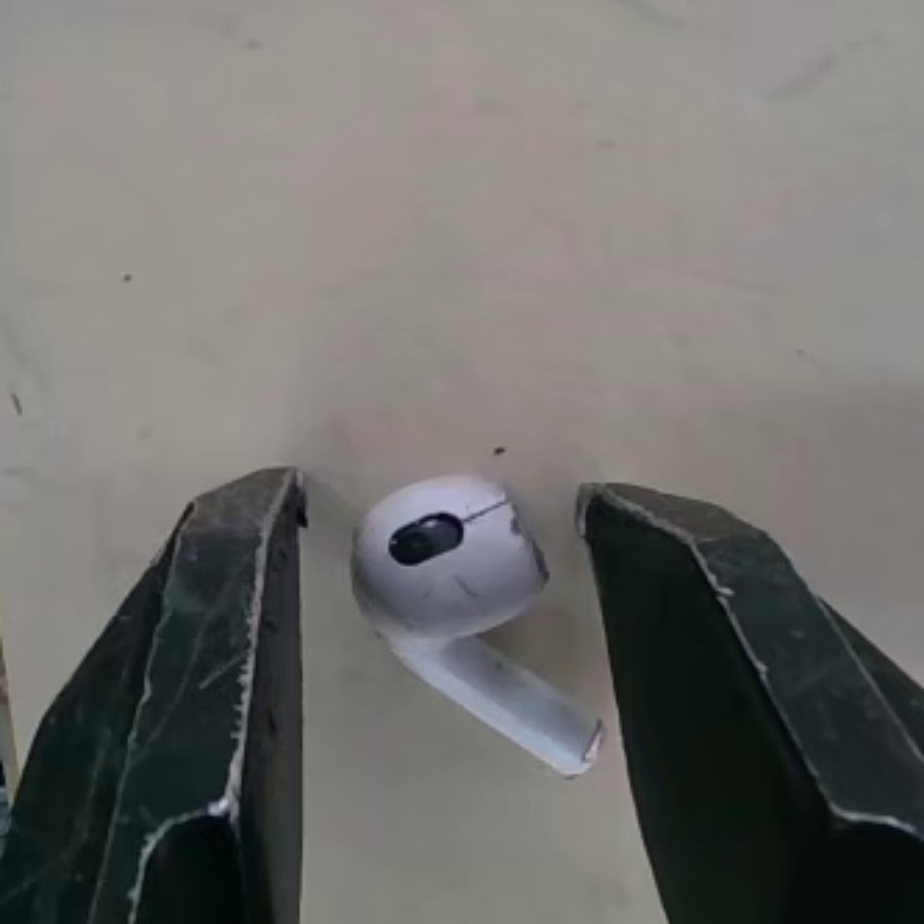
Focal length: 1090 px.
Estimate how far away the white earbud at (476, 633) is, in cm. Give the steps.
Actual size ≈ 2.9 cm
Edges: (404, 489), (538, 757)
Apparent size = √((538 − 404)² + (757 − 489)²) = 300 px
Depth = focal length × actual size ÷ apparent size = 1090 × 2.9 ÷ 300 = 10.5 cm
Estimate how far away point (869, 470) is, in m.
0.106
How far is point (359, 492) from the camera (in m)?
0.110
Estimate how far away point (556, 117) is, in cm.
10.9
